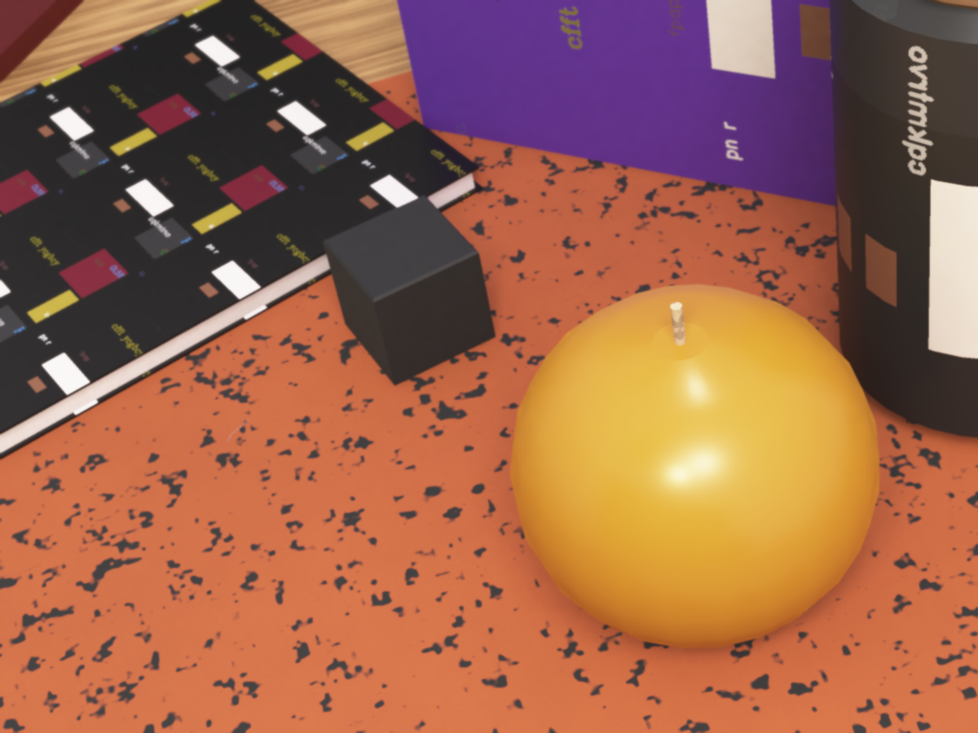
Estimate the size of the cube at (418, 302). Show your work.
Real size ≈ 4.5 cm
Edges: (379, 216), (445, 360)
Apparent size = sqrt((445 - 379)^2 + (360 - 216)^2) = 158 px
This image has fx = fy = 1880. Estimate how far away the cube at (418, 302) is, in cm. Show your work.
Distance = focal length * real size / apparent size = 1880 * 4.5 / 158 = 53.5 cm
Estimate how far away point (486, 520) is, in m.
0.482
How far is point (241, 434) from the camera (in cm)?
51.9
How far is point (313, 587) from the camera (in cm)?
47.4
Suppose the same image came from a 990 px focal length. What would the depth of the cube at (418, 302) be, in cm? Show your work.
Distance = focal length * real size / apparent size = 990 * 4.5 / 158 = 28.2 cm
